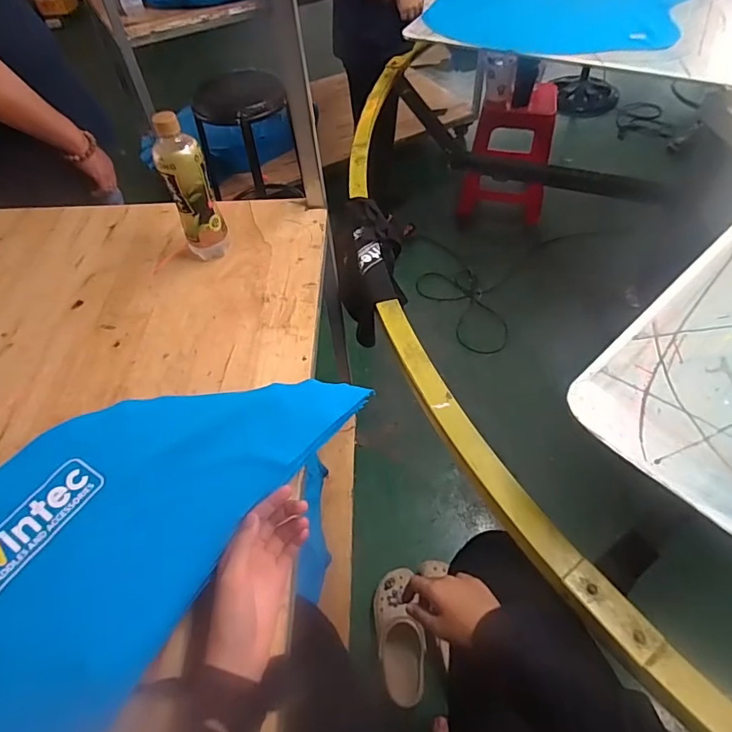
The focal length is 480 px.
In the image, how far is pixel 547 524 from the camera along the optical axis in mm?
622

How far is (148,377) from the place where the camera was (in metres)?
0.633

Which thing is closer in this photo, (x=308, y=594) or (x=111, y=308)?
(x=111, y=308)

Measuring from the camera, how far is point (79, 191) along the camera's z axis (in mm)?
1202

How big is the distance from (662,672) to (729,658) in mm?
1027

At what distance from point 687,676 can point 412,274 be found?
1.569 m

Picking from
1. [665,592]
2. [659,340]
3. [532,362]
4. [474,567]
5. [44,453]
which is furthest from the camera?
[532,362]

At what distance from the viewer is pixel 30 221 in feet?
2.682

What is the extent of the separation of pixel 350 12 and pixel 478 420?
1306 mm

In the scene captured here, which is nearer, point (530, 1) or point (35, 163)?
point (35, 163)

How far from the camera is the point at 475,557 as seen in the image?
0.685m

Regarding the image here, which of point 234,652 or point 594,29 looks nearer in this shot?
point 234,652

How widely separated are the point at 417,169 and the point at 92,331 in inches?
69.35

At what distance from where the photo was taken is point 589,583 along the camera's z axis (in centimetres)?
57.7

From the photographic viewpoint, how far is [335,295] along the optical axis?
3.339 feet

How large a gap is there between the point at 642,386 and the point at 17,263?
0.929 meters

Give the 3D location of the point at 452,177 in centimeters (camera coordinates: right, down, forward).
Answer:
(39.0, -84.9, 213.0)

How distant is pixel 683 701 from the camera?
1.666ft

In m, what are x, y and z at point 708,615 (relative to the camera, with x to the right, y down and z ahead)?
(0.881, 0.637, 1.317)

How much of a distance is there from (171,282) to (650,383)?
2.174 ft

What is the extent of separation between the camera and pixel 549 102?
5.605 ft

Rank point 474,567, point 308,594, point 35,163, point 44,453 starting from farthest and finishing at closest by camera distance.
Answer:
point 35,163
point 308,594
point 474,567
point 44,453

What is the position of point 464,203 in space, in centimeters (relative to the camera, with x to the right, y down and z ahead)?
(42.9, -71.0, 207.2)
